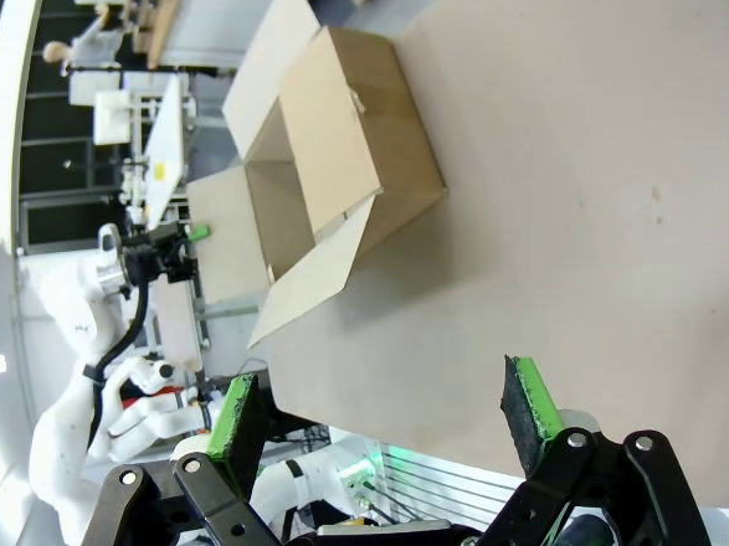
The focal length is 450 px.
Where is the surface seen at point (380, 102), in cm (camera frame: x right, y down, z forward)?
(2.0, -20.2, 51.1)

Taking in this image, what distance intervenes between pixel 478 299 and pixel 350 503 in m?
0.67

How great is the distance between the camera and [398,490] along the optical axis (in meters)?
0.87

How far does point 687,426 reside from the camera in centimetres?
30.9

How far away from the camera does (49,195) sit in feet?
13.77

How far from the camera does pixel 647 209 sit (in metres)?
0.34

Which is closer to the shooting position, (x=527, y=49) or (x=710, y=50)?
(x=710, y=50)

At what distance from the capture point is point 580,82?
370mm

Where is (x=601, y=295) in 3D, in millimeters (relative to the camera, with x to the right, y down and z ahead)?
(221, 21, 384)

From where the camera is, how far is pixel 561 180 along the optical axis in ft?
1.33

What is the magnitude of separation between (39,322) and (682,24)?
5.58 metres

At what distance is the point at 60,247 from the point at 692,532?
5.50 meters

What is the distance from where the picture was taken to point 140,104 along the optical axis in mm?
3214

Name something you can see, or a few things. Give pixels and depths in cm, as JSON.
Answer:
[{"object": "box", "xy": [376, 128], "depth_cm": 49.4}]

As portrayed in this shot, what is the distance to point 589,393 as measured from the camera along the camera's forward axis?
40.1 centimetres

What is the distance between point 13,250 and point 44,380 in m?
1.51

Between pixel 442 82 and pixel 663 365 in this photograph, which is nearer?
pixel 663 365

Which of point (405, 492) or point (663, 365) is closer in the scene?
point (663, 365)
